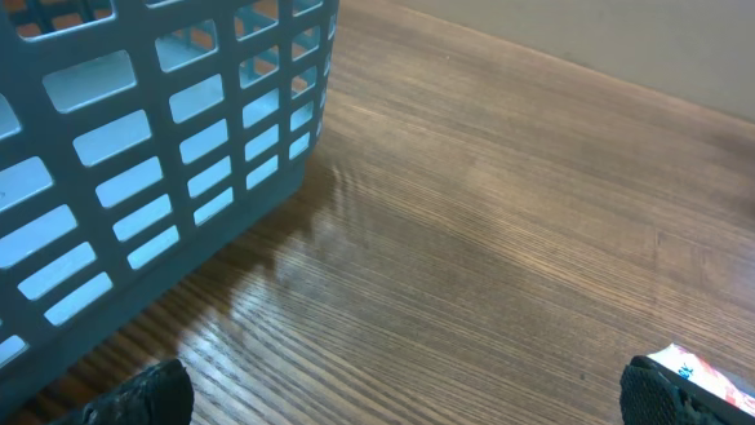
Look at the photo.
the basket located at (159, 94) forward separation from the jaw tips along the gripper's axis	8.8 cm
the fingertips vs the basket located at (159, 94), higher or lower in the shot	lower
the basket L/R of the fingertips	left
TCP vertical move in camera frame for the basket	up
